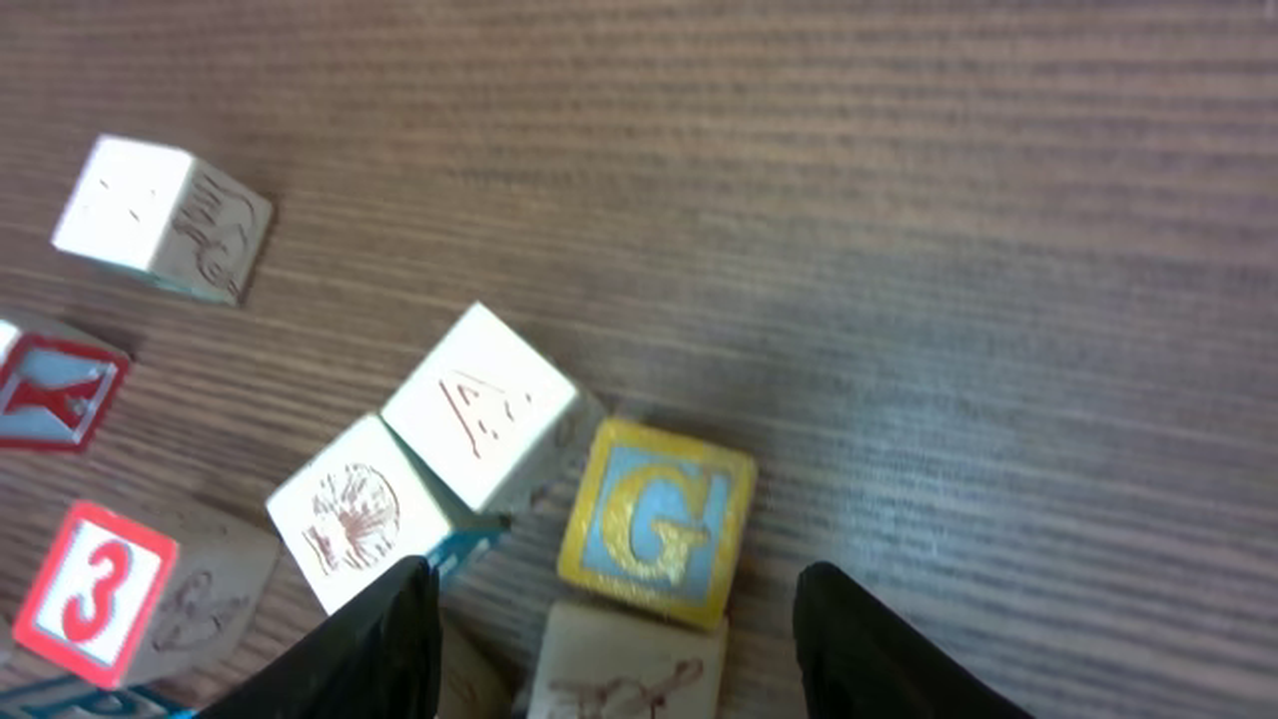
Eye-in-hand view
The estimated width of the small cube near (667, 486) is 0.03 meters.
